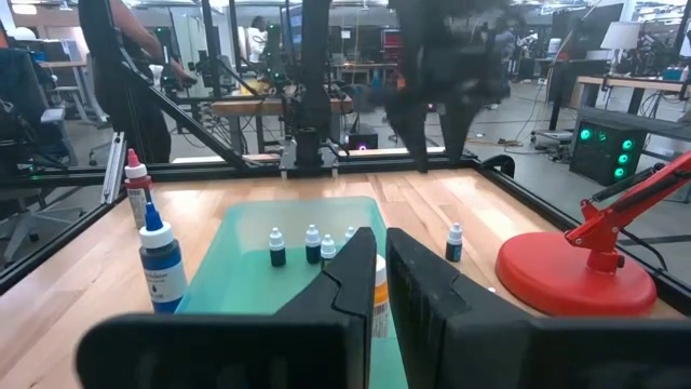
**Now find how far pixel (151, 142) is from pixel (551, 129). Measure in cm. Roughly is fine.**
approx. 437 cm

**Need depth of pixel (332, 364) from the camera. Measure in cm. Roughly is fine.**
approx. 4 cm

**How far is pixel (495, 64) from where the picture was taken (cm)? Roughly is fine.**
approx. 36 cm

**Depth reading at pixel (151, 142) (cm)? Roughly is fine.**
approx. 75 cm

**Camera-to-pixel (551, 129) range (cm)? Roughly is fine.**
approx. 403 cm

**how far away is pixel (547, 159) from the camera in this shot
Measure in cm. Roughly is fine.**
approx. 382 cm

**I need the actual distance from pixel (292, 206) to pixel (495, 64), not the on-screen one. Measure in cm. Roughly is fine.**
approx. 29 cm

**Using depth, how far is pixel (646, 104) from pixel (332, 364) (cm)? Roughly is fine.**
approx. 467 cm

